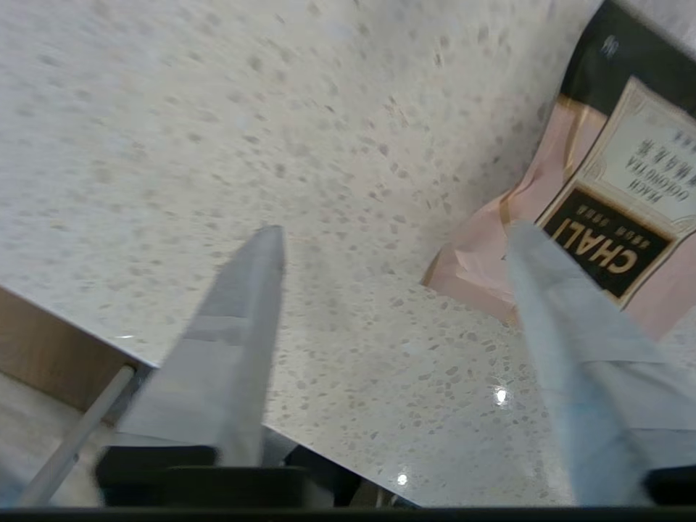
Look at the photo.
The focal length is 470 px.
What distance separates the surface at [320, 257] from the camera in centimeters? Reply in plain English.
16.3 centimetres.
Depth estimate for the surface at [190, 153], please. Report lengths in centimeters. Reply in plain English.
About 15.1 centimetres from the camera.
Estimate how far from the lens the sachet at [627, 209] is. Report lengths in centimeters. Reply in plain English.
Looks like 13.8 centimetres.
